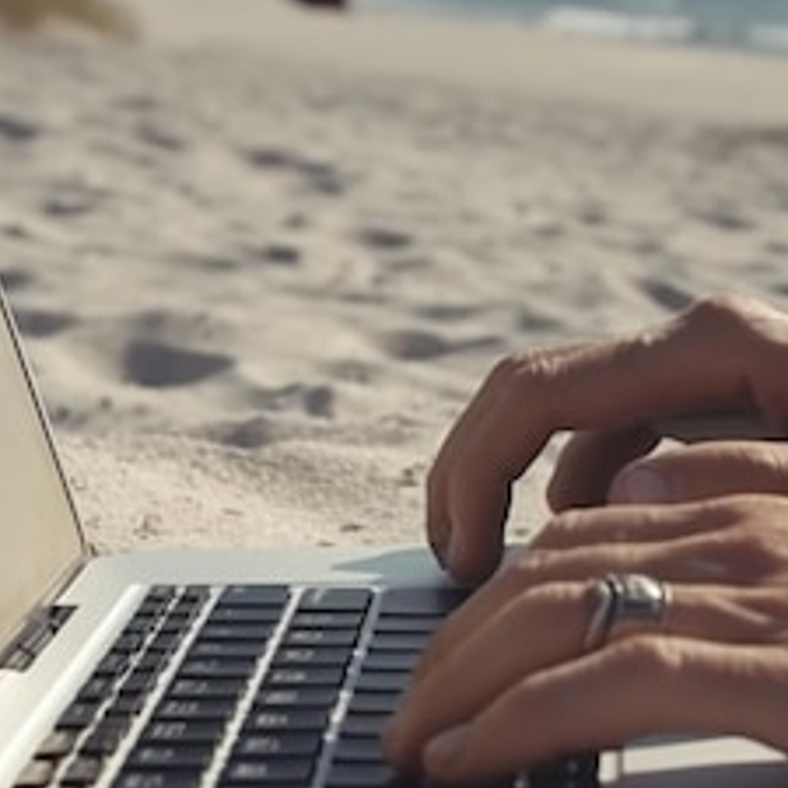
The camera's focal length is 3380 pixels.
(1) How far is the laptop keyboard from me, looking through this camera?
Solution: 71.5 cm.
